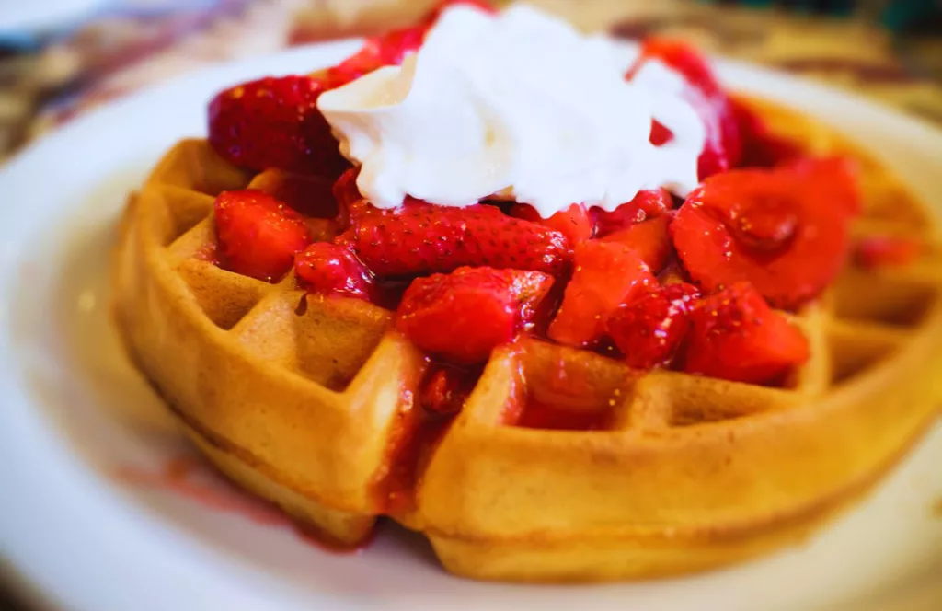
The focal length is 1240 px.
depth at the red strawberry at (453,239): 221 mm
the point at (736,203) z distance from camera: 236 mm
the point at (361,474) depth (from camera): 210 mm
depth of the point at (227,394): 217 mm
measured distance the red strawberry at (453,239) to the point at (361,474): 44 mm
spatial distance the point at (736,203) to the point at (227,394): 101 mm
